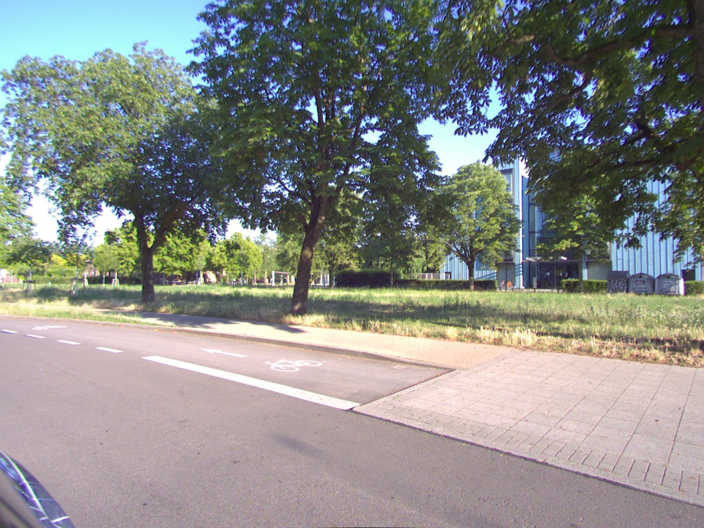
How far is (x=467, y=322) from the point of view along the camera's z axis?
36.4ft

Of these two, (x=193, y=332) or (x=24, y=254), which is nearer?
(x=193, y=332)

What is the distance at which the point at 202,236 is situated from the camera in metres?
19.0

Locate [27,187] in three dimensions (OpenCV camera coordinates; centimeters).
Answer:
(-1172, -271, 1645)

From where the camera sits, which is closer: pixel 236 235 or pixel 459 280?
pixel 459 280

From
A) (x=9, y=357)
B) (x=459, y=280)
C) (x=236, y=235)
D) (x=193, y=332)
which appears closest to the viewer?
(x=9, y=357)

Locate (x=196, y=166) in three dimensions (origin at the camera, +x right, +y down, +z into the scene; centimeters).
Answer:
(-659, -403, 1897)

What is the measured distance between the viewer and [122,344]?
9707 millimetres

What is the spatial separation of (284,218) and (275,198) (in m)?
0.83

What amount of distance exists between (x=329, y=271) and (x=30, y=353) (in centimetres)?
3835

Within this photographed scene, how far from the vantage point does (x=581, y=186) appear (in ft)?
37.3

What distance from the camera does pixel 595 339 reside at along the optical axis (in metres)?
7.63

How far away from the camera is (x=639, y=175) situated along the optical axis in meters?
11.1

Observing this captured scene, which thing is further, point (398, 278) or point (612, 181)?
point (398, 278)

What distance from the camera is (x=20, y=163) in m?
16.4

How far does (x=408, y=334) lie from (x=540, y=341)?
271 centimetres

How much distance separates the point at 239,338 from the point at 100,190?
1060 centimetres

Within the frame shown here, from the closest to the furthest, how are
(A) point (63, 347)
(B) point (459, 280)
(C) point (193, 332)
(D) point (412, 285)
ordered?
(A) point (63, 347) < (C) point (193, 332) < (D) point (412, 285) < (B) point (459, 280)

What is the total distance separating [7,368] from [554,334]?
964 cm

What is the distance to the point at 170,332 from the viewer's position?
11678mm

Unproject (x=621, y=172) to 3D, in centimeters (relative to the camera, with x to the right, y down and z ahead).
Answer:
(635, -209, 1006)

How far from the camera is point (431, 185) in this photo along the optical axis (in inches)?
500

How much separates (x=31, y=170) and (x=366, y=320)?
1392cm
